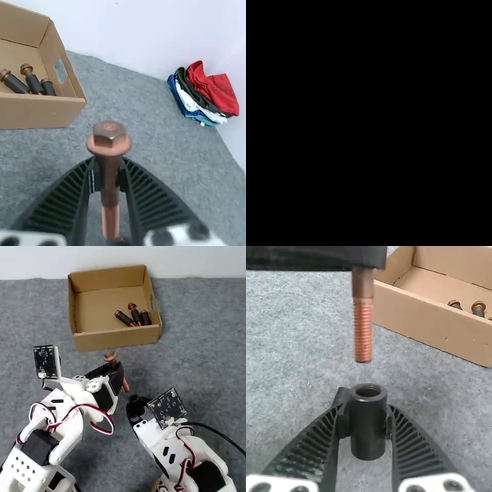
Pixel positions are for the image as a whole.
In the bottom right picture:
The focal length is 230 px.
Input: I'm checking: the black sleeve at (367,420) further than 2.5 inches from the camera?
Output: yes
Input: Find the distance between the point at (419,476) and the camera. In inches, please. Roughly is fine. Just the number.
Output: 3
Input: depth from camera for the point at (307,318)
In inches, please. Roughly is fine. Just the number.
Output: 13
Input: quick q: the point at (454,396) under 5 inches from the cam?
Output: no
